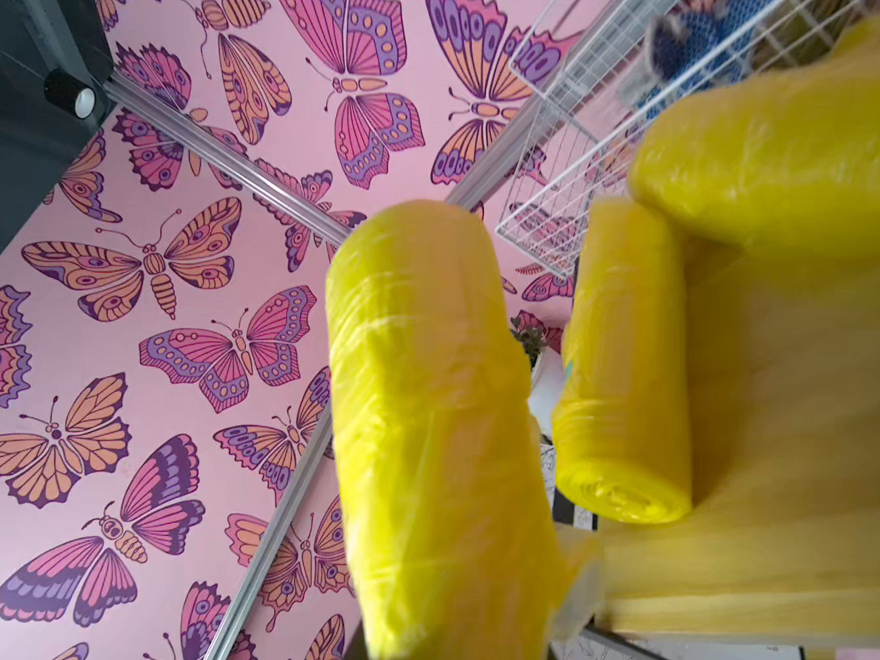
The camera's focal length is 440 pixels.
In the real world, how wide is the slanting yellow roll near (621, 415) in centimeters? 4.9 centimeters.
How long is the slanting yellow roll near (621, 415) in centimeters? 14.8 centimeters.
From this vantage point, how far off is the slanting yellow roll near (621, 415) in centimeters? 16.5 centimeters.
